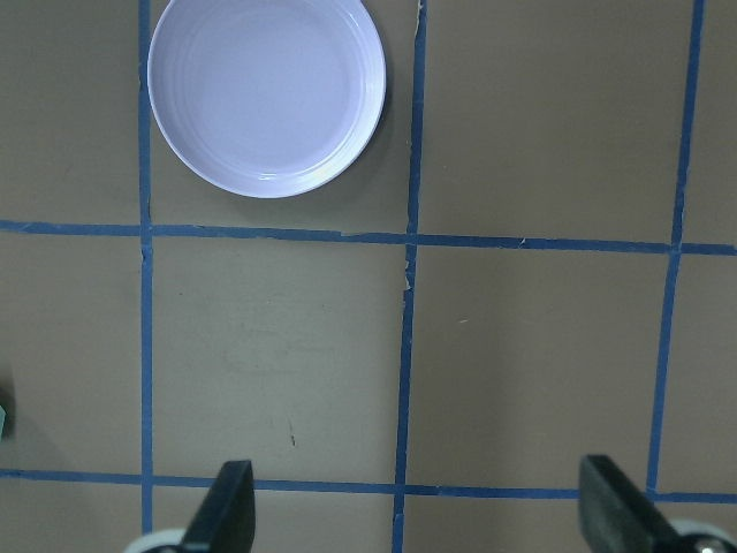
Input: Which way is the plate @ [267, 89] from the gripper, left or right?
Output: Left
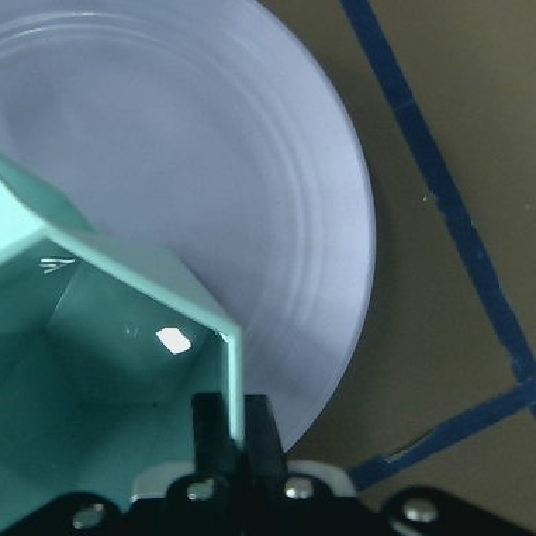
Input: Which way is the plate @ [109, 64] from the gripper, left or right?
Output: Left
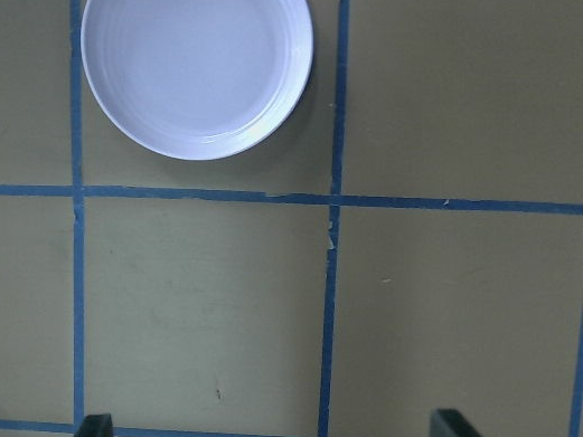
Input: Which way is the plate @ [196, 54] from the gripper, left or right?
Output: Left
